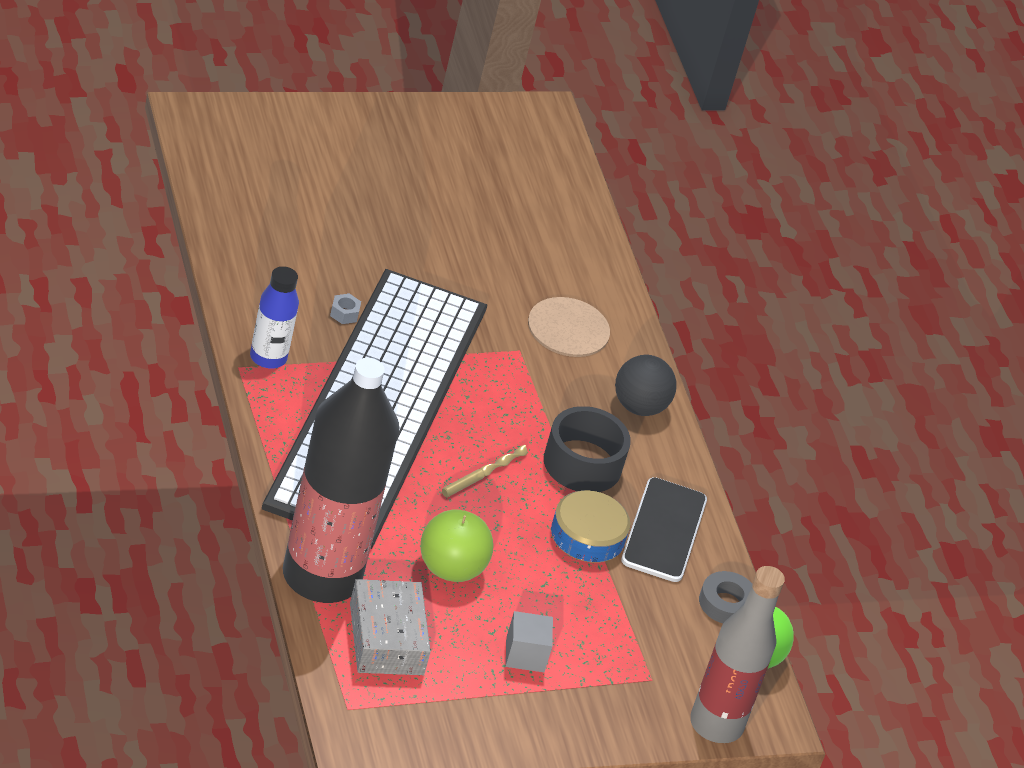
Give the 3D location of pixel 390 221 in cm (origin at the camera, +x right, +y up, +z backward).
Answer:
(-14.8, 19.8, -404.1)

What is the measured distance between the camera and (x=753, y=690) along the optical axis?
3485 mm

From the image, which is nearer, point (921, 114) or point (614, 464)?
point (614, 464)

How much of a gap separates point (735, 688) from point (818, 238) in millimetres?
2048

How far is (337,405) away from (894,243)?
2.215 metres

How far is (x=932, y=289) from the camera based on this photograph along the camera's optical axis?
539.0 centimetres

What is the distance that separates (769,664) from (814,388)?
160.5 cm

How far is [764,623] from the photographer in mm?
3428

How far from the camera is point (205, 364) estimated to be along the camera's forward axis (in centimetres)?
493.2

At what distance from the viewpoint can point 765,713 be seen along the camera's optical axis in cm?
357.9

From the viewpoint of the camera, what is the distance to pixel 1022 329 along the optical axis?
5362 millimetres

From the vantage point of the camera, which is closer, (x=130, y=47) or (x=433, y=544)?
(x=433, y=544)

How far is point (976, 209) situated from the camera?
18.257 ft

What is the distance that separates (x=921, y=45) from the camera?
5872 millimetres

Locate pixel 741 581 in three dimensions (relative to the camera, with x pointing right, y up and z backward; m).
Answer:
(0.255, -0.220, -3.689)

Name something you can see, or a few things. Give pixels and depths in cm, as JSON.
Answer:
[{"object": "bottle", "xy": [738, 662], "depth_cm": 344.9}]

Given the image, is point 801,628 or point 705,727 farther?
point 801,628

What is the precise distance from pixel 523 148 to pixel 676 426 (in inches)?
19.75
